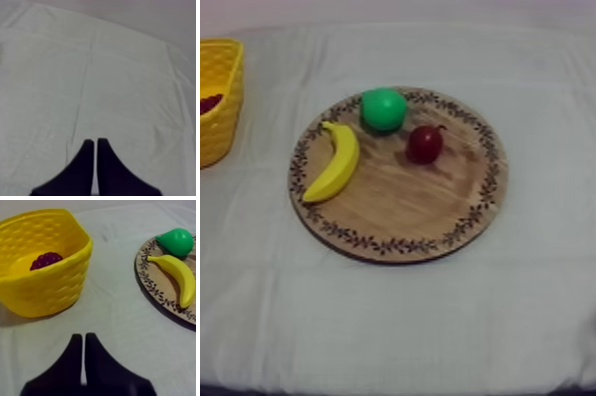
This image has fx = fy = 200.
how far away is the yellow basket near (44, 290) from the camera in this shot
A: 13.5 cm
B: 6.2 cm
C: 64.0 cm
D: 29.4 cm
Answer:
D
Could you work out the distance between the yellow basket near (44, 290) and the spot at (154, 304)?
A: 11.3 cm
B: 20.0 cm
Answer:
B
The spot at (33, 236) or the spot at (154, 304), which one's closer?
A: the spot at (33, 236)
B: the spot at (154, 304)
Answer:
B
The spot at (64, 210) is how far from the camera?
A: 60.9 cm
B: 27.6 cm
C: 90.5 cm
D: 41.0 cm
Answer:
D
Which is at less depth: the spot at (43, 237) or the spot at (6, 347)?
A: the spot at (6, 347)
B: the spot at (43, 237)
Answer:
A
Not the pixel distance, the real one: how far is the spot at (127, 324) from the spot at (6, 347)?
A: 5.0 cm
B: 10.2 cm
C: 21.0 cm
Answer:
C
